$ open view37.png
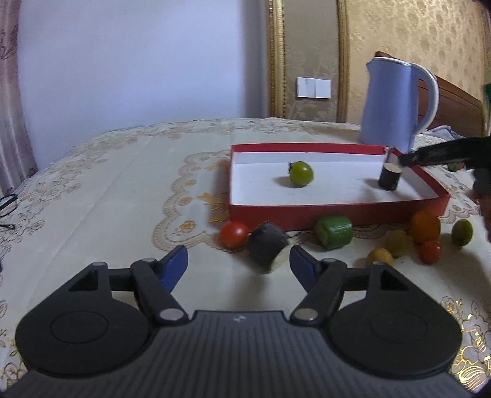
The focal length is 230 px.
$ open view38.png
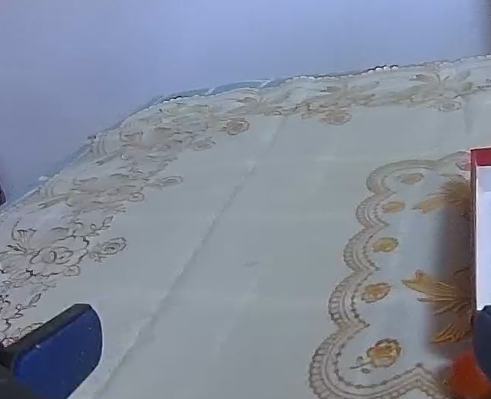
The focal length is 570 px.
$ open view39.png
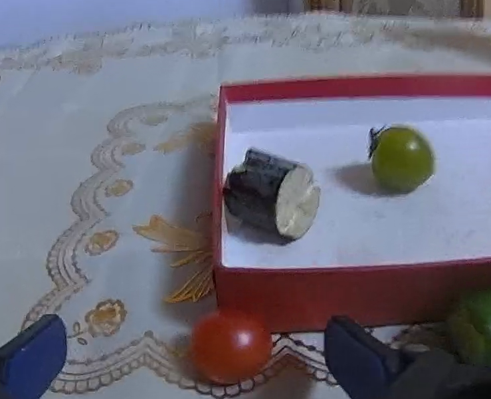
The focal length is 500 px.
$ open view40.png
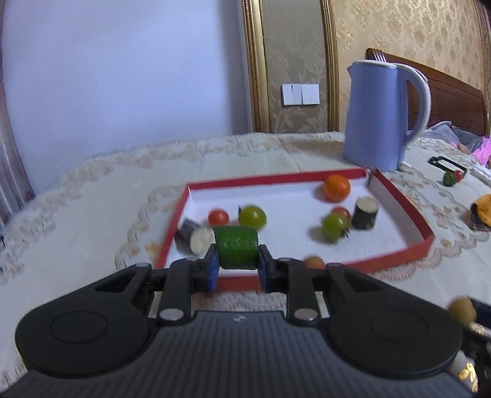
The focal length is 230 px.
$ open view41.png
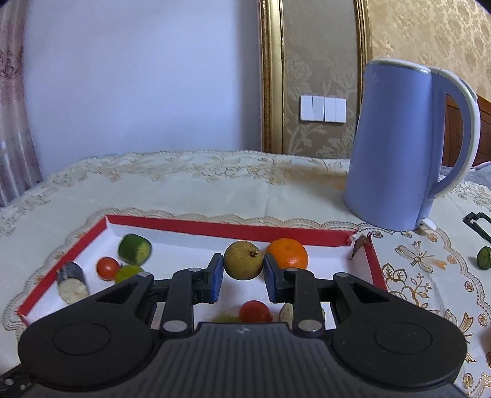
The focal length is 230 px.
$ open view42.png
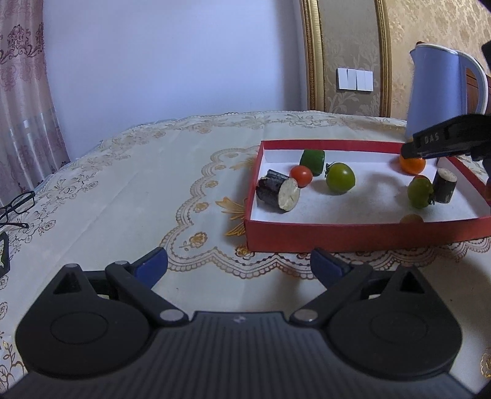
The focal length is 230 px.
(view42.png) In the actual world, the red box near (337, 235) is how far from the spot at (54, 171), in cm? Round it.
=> 131 cm
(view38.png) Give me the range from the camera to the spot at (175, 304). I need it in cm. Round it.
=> 38 cm
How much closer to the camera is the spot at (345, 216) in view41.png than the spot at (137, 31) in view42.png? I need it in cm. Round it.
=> 41 cm
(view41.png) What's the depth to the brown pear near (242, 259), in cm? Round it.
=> 13 cm
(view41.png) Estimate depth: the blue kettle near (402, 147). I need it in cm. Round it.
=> 23 cm
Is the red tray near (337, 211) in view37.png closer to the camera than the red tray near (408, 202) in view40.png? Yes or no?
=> yes
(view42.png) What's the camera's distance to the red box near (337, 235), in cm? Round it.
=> 16 cm
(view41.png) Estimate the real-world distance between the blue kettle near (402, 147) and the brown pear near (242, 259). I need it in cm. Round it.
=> 25 cm
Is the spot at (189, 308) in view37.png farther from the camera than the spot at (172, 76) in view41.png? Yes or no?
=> no
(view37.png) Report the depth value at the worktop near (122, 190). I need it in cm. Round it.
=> 33 cm
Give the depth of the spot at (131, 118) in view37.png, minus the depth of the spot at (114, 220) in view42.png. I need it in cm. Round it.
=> 65 cm
